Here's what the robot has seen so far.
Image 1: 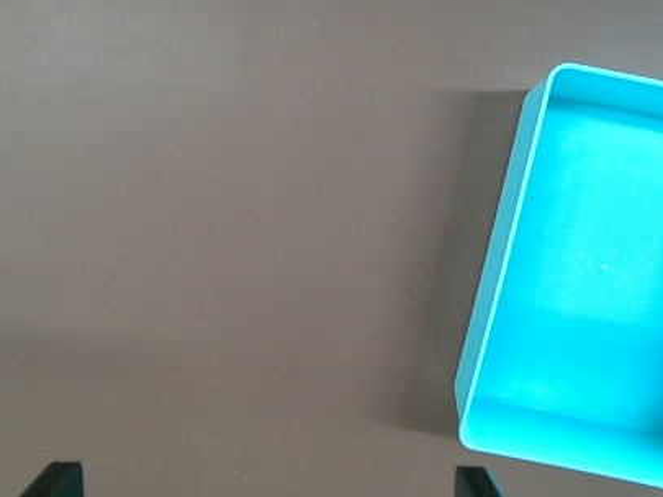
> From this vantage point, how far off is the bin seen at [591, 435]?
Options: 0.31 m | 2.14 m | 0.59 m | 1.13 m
0.59 m
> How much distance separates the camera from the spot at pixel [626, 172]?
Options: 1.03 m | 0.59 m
0.59 m
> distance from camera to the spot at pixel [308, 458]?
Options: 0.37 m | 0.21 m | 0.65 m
0.65 m
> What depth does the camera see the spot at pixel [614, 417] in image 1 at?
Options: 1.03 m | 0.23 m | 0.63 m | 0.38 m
0.63 m
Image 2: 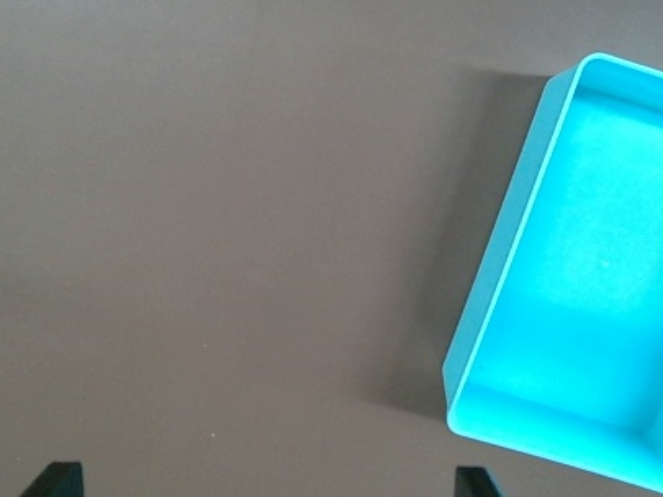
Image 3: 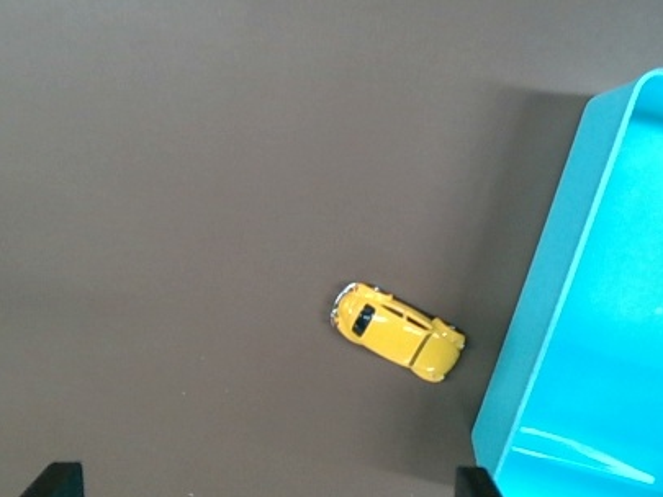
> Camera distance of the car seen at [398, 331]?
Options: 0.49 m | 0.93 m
0.49 m
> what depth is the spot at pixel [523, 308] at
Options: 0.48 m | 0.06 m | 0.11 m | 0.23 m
0.48 m
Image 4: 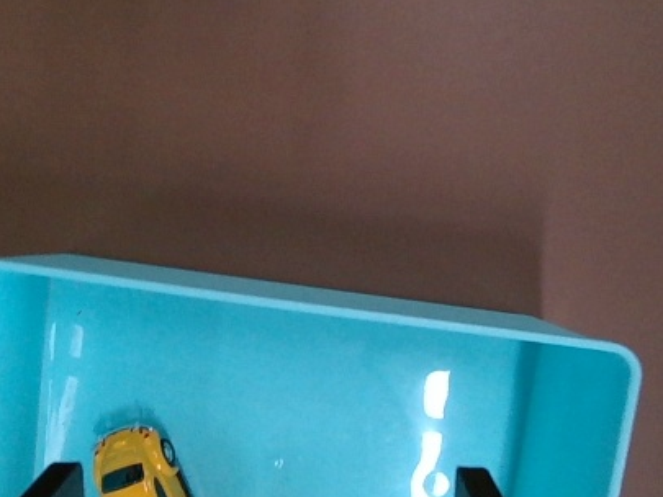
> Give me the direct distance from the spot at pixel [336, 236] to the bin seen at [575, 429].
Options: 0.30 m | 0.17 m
0.17 m
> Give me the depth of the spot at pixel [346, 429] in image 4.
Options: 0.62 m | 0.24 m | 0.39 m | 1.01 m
0.39 m
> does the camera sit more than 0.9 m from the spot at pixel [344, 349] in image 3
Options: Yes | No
No
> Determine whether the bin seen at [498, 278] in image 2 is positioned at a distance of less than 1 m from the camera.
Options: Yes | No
Yes
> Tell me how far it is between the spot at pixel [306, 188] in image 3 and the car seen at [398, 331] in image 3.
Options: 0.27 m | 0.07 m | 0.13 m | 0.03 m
0.13 m
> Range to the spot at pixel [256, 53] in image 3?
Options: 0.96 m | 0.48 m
0.48 m
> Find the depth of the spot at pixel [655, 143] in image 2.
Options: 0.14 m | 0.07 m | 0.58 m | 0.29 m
0.58 m
